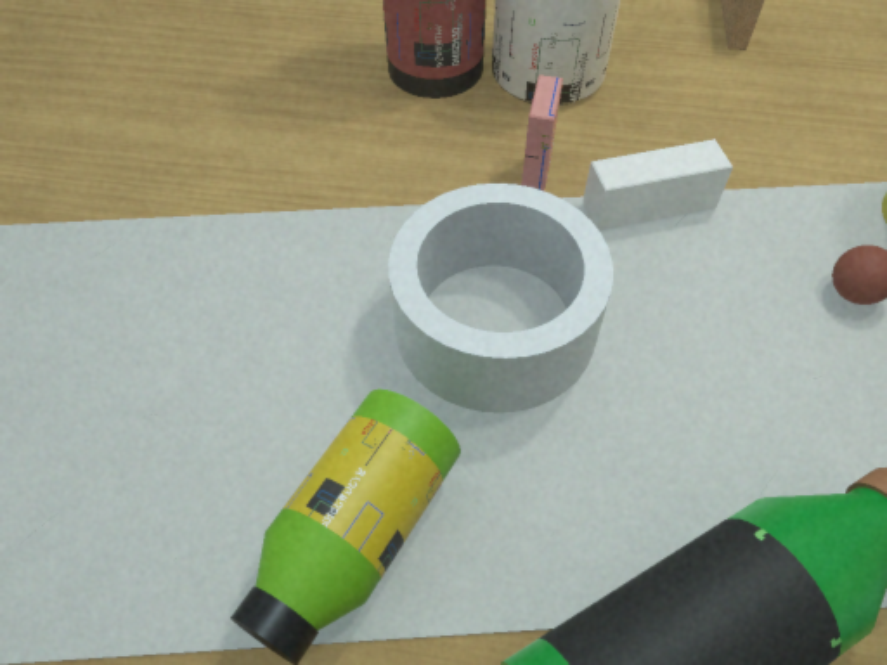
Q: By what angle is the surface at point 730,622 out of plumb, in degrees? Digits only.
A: 86
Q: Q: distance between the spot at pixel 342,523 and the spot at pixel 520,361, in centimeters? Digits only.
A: 9.9
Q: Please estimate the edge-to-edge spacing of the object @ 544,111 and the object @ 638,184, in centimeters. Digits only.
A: 2.2
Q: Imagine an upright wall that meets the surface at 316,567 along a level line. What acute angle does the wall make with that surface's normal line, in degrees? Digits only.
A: 32
